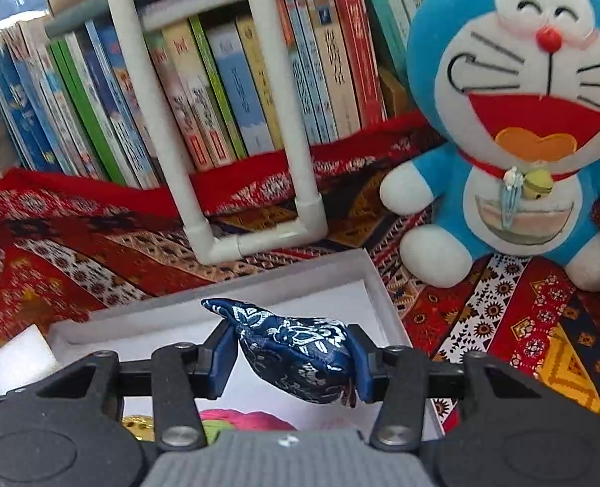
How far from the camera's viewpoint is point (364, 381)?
0.095 metres

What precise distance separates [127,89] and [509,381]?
1.121 ft

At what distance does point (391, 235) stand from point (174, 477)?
309 millimetres

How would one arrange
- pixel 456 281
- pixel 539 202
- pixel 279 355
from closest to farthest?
pixel 279 355
pixel 539 202
pixel 456 281

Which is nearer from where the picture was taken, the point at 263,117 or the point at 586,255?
the point at 586,255

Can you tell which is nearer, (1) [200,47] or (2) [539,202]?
(2) [539,202]

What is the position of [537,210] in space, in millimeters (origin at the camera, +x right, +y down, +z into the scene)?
(165, -23, 217)

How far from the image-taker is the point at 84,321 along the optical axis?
0.293 m

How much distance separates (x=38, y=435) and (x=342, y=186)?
12.50 inches

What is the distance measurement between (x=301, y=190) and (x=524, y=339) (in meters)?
0.221

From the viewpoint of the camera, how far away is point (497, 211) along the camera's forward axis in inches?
9.22

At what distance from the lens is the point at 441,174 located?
25.7 cm

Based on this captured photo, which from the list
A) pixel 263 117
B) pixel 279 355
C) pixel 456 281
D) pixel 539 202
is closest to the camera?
pixel 279 355

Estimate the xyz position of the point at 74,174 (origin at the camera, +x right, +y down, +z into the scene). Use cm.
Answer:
(-21.7, -6.7, 30.5)

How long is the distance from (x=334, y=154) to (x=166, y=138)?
0.145m

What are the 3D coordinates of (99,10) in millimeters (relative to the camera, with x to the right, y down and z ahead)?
(-168, -198, 233)

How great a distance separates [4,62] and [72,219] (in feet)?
0.567

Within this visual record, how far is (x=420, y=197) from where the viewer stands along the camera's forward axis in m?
0.265

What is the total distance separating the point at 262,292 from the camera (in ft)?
0.954

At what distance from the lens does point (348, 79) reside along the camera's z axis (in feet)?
0.983

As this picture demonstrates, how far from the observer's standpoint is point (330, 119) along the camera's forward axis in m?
0.315

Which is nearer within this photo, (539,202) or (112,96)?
(539,202)

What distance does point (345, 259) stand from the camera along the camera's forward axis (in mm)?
285
